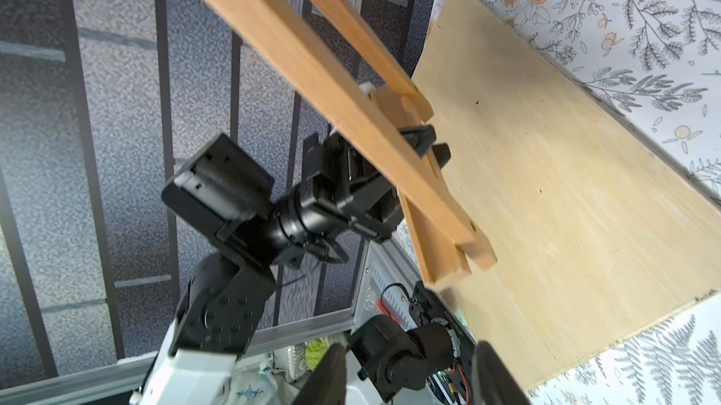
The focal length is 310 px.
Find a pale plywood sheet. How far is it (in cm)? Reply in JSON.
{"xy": [614, 245], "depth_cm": 27.8}
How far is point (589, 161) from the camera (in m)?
0.294
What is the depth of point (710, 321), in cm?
22.7
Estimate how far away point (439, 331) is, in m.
0.448
